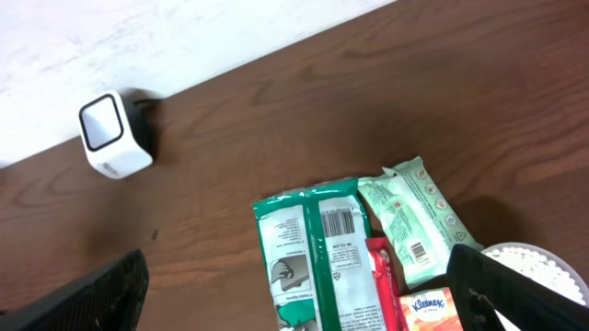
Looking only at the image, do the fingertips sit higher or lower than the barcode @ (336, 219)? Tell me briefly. In the image, the fingertips appear lower than the barcode @ (336, 219).
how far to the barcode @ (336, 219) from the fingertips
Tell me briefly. approx 267 millimetres
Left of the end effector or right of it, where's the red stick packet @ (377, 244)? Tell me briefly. Right!
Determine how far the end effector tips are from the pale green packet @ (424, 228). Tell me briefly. 270 millimetres, roughly.
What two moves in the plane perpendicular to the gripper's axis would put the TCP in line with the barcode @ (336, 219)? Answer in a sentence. Go 51 millimetres right and 136 millimetres down.
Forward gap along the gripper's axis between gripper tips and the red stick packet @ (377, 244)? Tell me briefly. Around 197 millimetres forward.
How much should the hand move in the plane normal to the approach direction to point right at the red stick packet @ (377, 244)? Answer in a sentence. Go 96 millimetres right and 150 millimetres down.
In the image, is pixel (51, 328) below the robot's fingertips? Yes.
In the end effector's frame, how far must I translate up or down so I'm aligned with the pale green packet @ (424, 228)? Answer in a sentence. It's 125 millimetres down.
